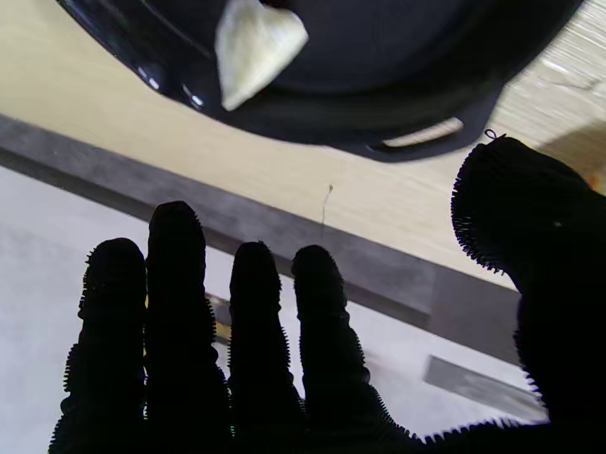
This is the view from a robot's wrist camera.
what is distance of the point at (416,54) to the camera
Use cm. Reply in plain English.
The z-distance from the camera to the point at (416,54) is 17.0 cm.

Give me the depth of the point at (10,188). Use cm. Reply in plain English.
The point at (10,188) is at a depth of 38.5 cm.

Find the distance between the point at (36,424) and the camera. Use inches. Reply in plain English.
The point at (36,424) lies at roughly 12.6 in from the camera.

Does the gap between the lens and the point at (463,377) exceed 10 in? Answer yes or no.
Yes

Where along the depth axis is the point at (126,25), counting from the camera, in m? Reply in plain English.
The distance from the camera to the point at (126,25) is 0.190 m.

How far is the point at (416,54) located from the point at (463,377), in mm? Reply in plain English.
The direct distance between the point at (416,54) and the point at (463,377) works out to 424 mm.

